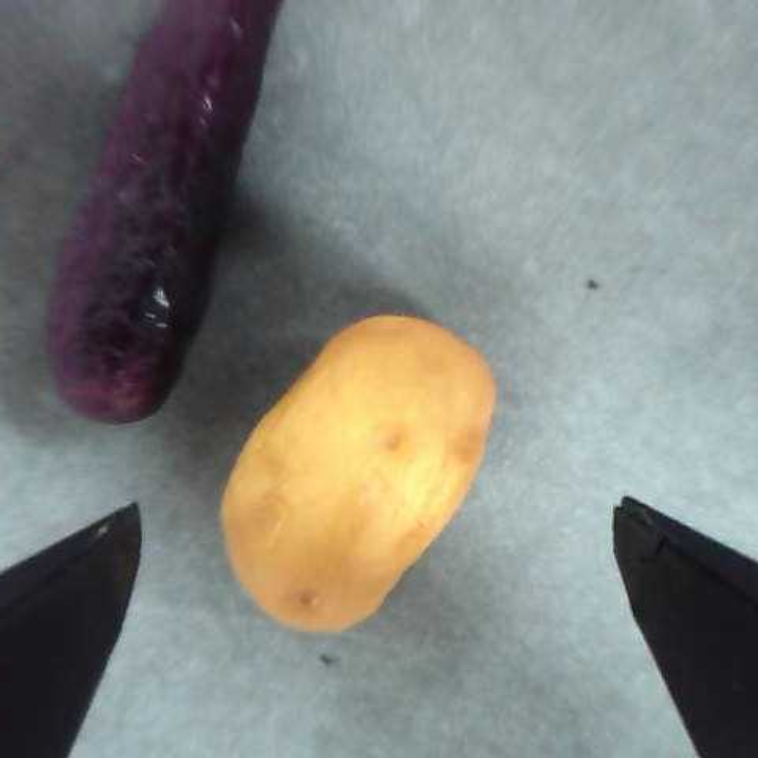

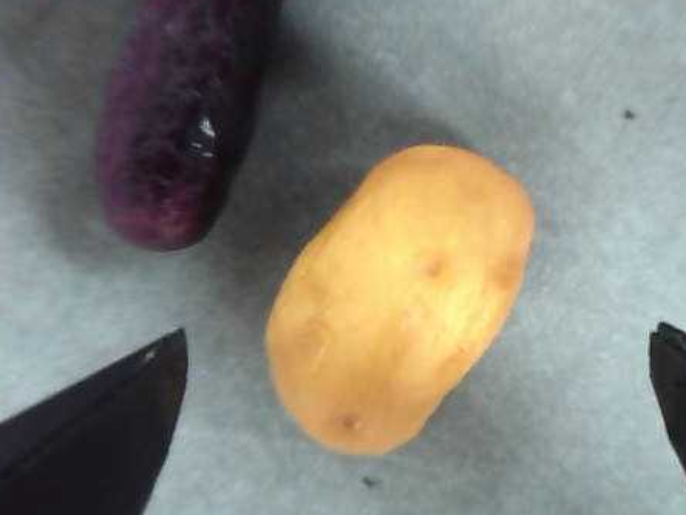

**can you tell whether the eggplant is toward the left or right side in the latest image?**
Left

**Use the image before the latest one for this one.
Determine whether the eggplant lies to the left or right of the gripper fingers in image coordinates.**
Left

